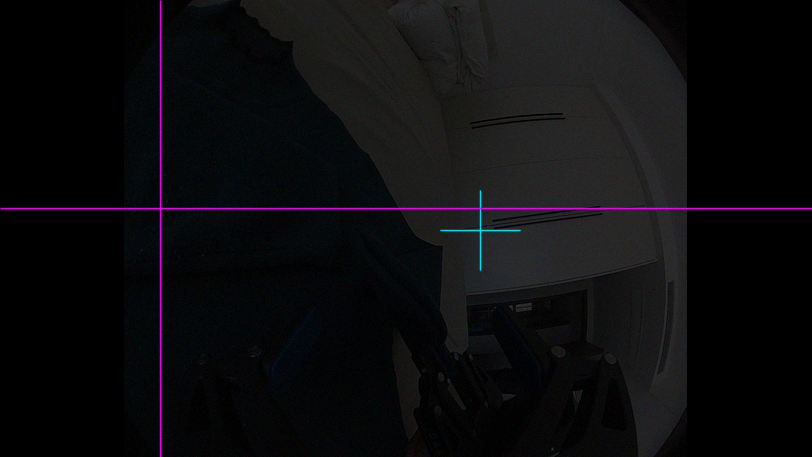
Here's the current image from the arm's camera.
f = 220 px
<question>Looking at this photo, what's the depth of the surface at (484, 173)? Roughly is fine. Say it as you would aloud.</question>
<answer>one hundred sixty-seven centimetres</answer>
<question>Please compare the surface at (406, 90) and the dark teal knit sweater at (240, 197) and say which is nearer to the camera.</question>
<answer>the dark teal knit sweater at (240, 197)</answer>
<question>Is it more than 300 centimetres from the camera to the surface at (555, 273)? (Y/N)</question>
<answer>N</answer>
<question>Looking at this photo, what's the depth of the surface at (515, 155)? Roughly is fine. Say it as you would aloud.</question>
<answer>one hundred fifty-seven centimetres</answer>
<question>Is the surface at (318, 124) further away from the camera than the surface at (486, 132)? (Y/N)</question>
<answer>N</answer>
